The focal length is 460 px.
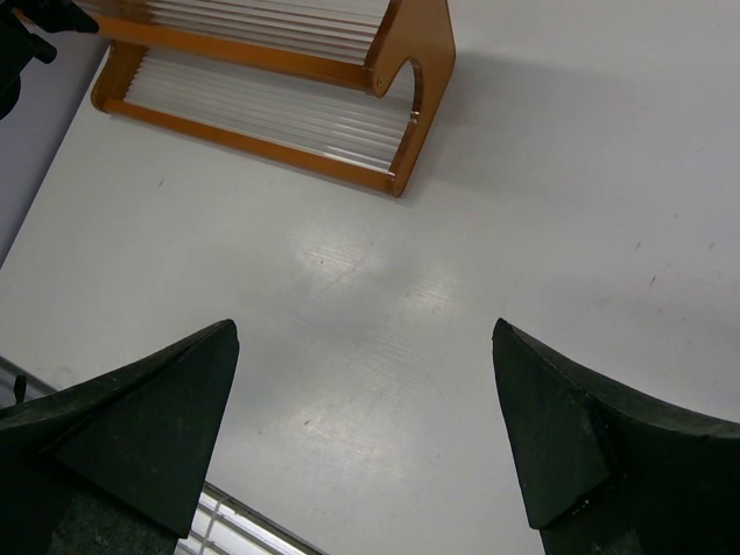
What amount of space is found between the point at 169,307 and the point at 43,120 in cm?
37.7

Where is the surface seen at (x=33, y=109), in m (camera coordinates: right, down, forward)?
(-0.497, -0.248, 0.675)

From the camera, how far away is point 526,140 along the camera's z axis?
19.57 inches

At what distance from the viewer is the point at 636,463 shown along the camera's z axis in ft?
0.21

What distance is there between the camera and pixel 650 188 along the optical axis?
0.45 meters

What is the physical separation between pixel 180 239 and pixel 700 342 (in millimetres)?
599

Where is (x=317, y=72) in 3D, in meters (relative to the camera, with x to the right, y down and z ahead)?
(-0.046, -0.180, 0.401)

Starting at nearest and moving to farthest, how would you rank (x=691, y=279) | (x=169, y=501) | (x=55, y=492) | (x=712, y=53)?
(x=55, y=492), (x=169, y=501), (x=691, y=279), (x=712, y=53)

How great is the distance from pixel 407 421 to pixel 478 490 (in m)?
0.09

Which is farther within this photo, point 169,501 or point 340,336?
point 340,336

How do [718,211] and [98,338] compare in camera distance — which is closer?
[718,211]

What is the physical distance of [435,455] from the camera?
456mm

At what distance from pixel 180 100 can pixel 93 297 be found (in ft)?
0.99

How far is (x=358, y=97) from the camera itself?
22.37 inches

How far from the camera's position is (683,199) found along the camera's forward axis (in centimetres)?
43.8

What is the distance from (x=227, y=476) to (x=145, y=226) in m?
0.35

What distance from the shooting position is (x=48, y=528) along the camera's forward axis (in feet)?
0.23

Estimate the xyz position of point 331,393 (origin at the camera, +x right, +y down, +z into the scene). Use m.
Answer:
(-0.042, 0.126, 0.501)

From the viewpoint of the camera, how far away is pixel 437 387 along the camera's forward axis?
0.47m

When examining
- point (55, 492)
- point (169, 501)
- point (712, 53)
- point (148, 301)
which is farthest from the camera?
point (148, 301)

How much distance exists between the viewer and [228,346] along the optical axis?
14.3 cm

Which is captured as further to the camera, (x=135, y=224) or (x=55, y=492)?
(x=135, y=224)

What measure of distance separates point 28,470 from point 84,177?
29.51 inches
